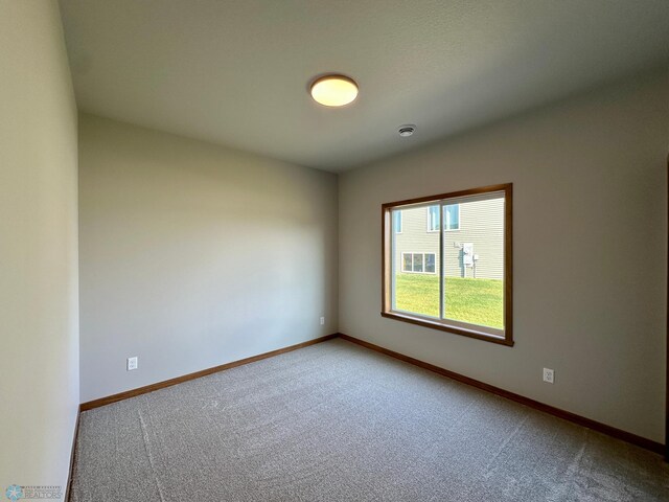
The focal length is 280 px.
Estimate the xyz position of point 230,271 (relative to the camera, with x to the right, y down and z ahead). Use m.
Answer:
(-1.24, 0.24, 3.27)

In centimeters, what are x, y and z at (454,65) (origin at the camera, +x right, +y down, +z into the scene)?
(80, -124, 183)

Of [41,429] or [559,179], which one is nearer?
[41,429]

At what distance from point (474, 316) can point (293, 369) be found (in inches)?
82.7

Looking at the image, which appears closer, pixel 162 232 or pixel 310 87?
pixel 310 87

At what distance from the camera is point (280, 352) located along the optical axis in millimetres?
3686

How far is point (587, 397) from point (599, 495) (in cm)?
80

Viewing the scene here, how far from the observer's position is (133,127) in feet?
8.70

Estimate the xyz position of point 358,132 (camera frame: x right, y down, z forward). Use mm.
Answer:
(245, -1238, 2869)

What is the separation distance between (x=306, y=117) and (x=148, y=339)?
2.63 m

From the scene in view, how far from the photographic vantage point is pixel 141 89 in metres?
2.08

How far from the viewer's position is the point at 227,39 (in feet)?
5.26

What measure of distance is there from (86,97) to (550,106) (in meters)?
3.80

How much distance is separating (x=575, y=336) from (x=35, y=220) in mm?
3365

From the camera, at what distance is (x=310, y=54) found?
173 cm

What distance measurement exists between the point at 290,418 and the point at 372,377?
3.55 ft

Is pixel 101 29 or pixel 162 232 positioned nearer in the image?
pixel 101 29

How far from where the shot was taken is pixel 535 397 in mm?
2420

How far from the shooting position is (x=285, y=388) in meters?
2.77

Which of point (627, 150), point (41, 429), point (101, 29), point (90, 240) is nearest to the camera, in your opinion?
point (41, 429)

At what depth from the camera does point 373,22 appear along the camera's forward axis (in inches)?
58.9

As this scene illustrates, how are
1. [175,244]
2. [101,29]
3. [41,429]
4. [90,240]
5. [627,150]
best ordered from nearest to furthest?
[41,429] < [101,29] < [627,150] < [90,240] < [175,244]

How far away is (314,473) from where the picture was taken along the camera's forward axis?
1.73m
